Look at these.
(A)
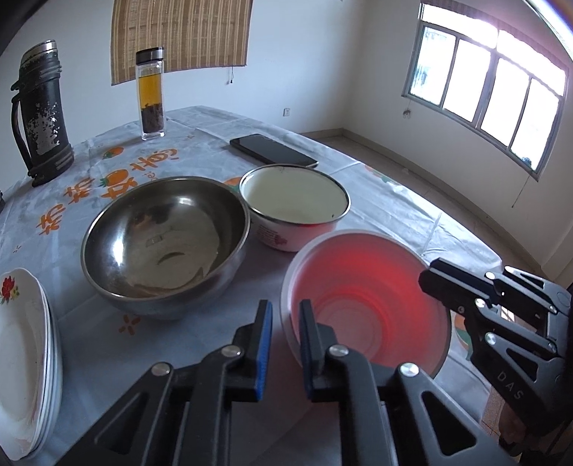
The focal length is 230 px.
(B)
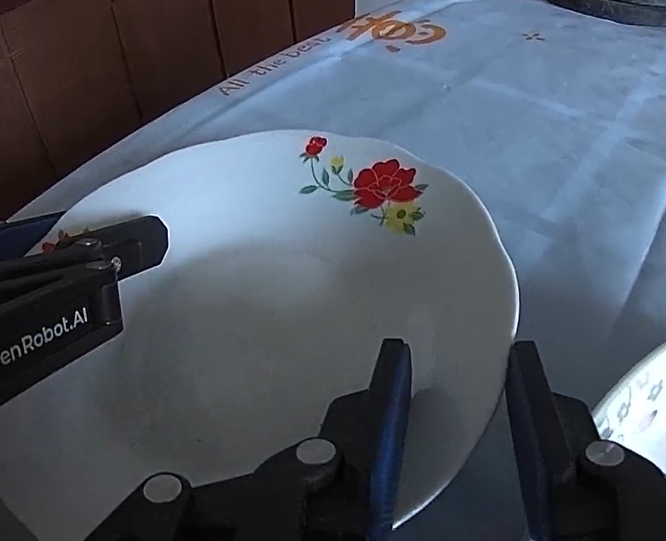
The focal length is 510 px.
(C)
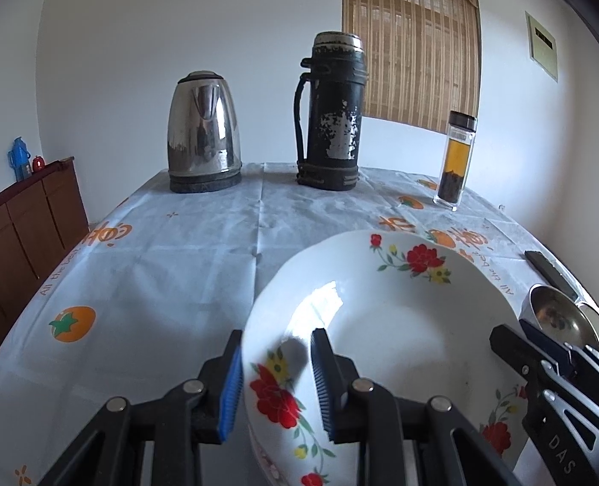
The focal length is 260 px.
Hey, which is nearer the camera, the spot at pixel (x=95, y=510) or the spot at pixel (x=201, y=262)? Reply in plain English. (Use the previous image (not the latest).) Going with the spot at pixel (x=95, y=510).
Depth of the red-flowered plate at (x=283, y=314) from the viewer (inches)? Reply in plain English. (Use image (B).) It's roughly 7.2 inches from the lens.
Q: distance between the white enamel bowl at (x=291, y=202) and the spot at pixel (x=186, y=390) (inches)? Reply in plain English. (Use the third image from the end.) roughly 8.5 inches
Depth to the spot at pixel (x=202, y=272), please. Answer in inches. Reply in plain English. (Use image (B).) It's about 7.8 inches away.
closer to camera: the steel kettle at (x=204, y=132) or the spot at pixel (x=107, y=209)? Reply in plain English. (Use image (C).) Pretty sure it's the steel kettle at (x=204, y=132).
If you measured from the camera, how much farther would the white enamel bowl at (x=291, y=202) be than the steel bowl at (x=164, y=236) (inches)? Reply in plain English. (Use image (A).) Close to 3.0 inches.
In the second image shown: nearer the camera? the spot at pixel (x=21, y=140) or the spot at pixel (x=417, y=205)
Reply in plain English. That would be the spot at pixel (x=417, y=205).
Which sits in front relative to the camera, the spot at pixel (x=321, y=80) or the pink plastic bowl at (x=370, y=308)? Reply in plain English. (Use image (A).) Going with the pink plastic bowl at (x=370, y=308).
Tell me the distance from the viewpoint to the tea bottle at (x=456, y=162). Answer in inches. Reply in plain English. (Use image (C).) That's 18.6 inches.
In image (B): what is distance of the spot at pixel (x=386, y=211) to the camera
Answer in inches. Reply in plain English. The spot at pixel (x=386, y=211) sits about 7.4 inches away.
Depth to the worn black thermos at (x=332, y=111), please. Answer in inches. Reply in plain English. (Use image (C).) It's roughly 17.4 inches from the lens.
